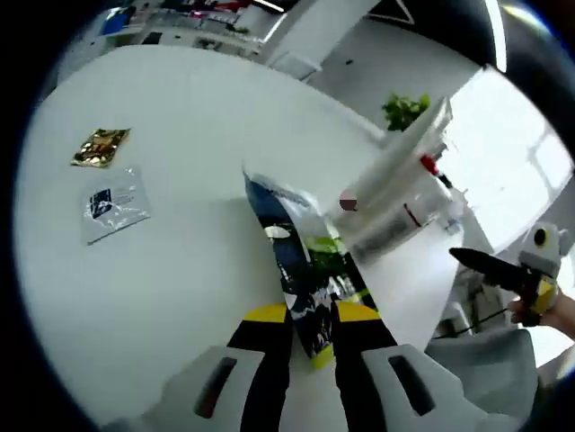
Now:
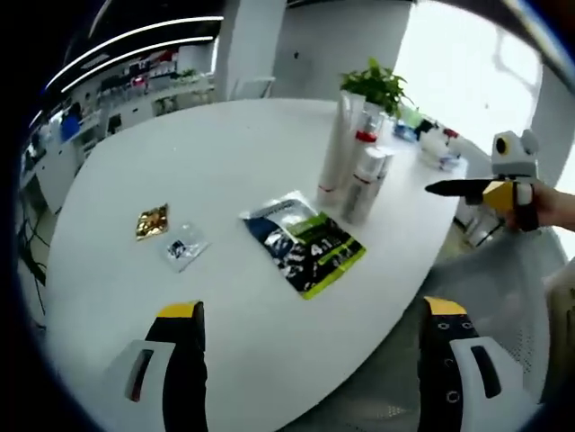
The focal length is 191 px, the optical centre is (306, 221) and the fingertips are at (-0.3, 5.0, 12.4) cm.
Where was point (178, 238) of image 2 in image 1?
[111, 186]
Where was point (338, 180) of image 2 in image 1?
[368, 202]
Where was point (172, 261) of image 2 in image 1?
[87, 222]
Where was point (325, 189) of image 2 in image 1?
[352, 207]
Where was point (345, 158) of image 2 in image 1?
[390, 182]
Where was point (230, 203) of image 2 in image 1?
[208, 169]
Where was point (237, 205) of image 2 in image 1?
[218, 173]
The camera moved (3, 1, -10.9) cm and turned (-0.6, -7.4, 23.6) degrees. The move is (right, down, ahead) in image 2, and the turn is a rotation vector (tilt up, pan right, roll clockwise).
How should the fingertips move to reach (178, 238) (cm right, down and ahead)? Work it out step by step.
Same point in image 1: (111, 186)
Lens distortion: too large to triangulate
Estimated depth ≈ 22.5 cm
Right of the camera ≈ -18.1 cm
Down from the camera ≈ 2.4 cm
Offset = (right, down, depth) - fingertips = (-18.1, 2.4, 22.5) - (-0.3, 5.0, 12.4) = (-17.8, -2.6, 10.1) cm
Between the fingers? no
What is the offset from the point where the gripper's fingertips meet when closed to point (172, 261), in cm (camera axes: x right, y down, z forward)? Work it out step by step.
Same point in image 1: (87, 222)
Lens distortion: too large to triangulate
Estimated depth ≈ 20.0 cm
Right of the camera ≈ -17.4 cm
Down from the camera ≈ 5.2 cm
Offset = (right, down, depth) - fingertips = (-17.4, 5.2, 20.0) - (-0.3, 5.0, 12.4) = (-17.1, 0.2, 7.6) cm
Between the fingers? no
